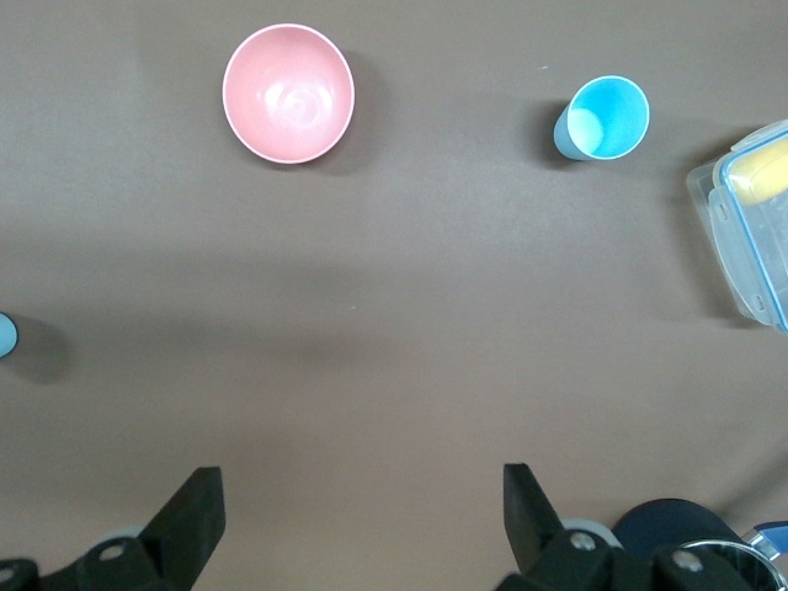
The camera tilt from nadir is 9°.
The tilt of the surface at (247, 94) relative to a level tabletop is 44°.
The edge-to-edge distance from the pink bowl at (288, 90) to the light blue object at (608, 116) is 21 cm.
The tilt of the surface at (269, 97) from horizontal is 24°.
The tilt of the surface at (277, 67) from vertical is 55°.
